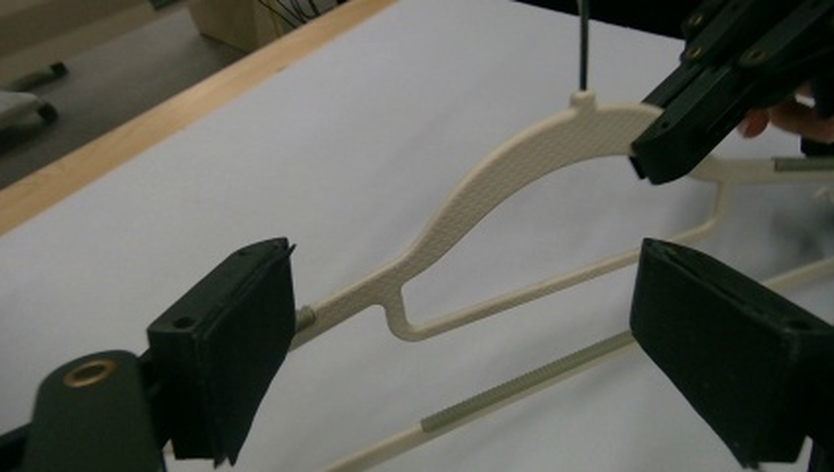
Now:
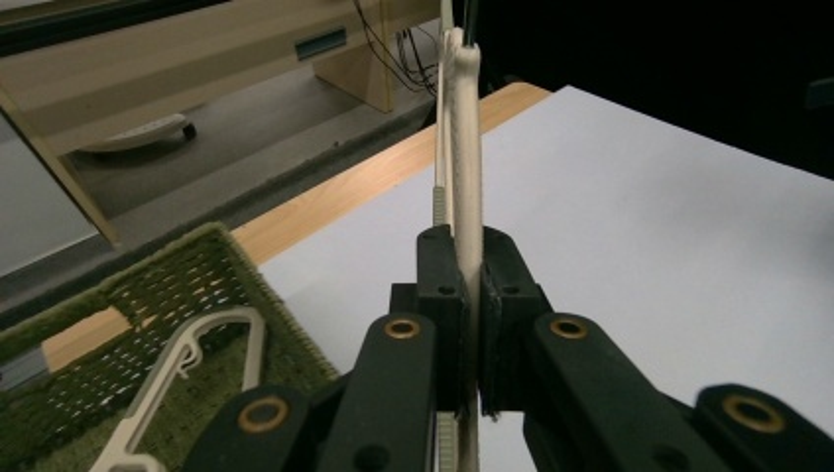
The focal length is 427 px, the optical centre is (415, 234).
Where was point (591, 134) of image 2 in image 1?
[453, 33]
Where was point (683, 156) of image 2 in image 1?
[566, 44]
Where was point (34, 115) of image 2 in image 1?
out of view
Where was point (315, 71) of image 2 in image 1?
[199, 28]
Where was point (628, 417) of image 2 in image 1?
on the gripper
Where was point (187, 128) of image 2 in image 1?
[44, 110]
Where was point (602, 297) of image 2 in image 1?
hidden
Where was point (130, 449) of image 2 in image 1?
out of view
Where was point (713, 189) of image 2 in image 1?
[600, 79]
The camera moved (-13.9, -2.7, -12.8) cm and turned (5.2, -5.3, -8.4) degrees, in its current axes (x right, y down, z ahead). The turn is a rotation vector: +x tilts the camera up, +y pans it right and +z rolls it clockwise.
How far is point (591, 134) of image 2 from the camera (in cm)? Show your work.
Same point in image 1: (453, 33)
Lens distortion: small
Corrected for the turn = (453, 33) rotated by (-5.2, 5.3, 8.4) degrees = (517, 86)
Parallax in x = 517 − 591 = -74 px
Pixels from centre = 517 − 415 = 102 px
Depth = (focal length × move right − pixels from centre × move ahead) ÷ parallax = (427 × (-13.9) − 102 × (-12.8)) ÷ (-74) = (-5935.3 − (-1305.6)) ÷ (-74) = -4629.7 ÷ (-74) = 62.6 cm
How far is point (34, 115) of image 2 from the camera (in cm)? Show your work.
Same point in image 1: out of view, so can't triangulate
Depth by eye ≈ 107.2 cm
